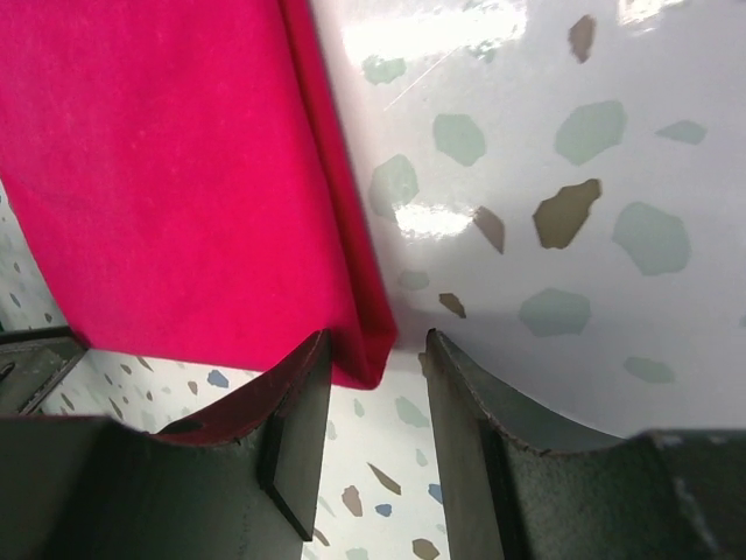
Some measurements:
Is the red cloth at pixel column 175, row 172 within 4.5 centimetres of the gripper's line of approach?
No

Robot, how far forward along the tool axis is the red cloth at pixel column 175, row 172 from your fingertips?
5.9 centimetres forward.

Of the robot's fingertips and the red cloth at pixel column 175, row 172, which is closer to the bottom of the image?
The robot's fingertips.

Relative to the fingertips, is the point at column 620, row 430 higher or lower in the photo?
Lower.

